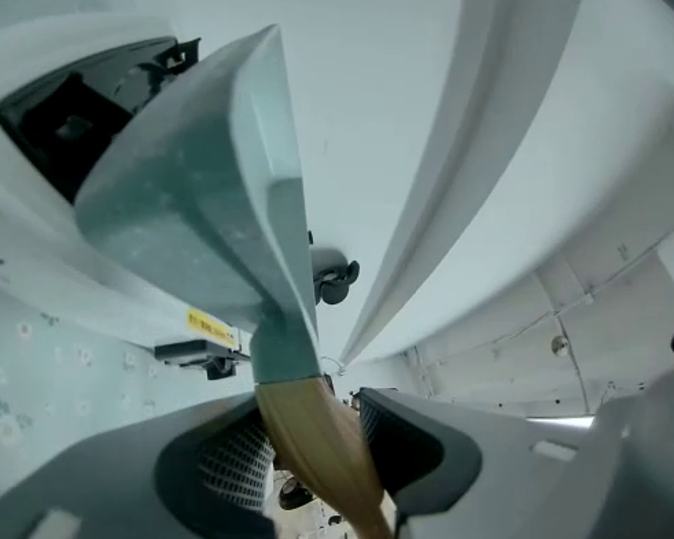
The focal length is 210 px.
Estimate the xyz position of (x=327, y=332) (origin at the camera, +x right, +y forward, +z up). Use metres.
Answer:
(-0.085, 1.866, -0.589)

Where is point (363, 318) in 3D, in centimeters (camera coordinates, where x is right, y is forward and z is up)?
(23.8, 181.7, -44.0)

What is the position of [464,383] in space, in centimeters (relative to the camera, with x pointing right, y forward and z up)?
(221.9, 296.4, -187.6)

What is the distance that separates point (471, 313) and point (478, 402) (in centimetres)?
165.4

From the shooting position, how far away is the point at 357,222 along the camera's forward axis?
727 mm

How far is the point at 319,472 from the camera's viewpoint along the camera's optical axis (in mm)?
61

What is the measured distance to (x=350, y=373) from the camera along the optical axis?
4.161m

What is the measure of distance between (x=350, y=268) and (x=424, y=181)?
0.413 metres

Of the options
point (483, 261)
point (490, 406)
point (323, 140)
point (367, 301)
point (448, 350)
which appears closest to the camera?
point (323, 140)

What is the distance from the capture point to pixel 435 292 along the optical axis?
1159 millimetres

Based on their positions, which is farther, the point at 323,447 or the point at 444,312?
the point at 444,312

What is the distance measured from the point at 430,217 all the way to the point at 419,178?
222 millimetres

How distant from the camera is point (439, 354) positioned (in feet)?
11.388

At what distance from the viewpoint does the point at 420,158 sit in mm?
554

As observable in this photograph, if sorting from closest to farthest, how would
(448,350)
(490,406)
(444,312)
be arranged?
(444,312) < (490,406) < (448,350)

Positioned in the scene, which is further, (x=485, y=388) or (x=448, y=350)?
(x=448, y=350)

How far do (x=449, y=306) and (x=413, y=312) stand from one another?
0.447 metres

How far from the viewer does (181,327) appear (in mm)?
108

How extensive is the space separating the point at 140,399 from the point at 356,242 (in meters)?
0.781

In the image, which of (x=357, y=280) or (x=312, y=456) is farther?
(x=357, y=280)

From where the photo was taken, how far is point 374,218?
2.400ft

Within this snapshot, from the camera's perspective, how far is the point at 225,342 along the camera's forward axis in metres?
0.158

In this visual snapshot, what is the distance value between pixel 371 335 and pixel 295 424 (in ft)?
6.616
